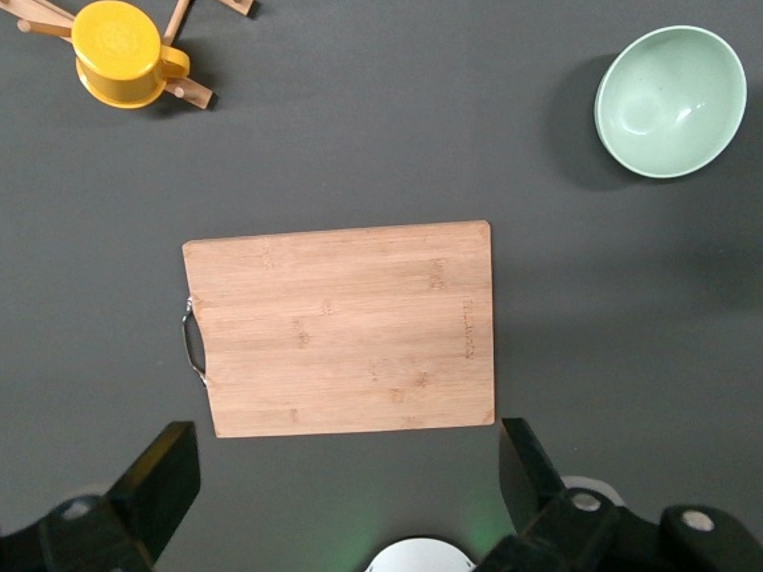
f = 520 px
Looking at this wrist-camera photo, should the end effector go up or down to be pointed right at the yellow cup?
up
left or right of the gripper, the yellow cup?
left
whats the distance to the cutting board at (342, 331) from the gripper fingers
Answer in centimeters. Roughly is fine. Just the number.
41
Teleop check — nudging the hand 20 centimeters forward, would it still be short of the yellow cup?
yes
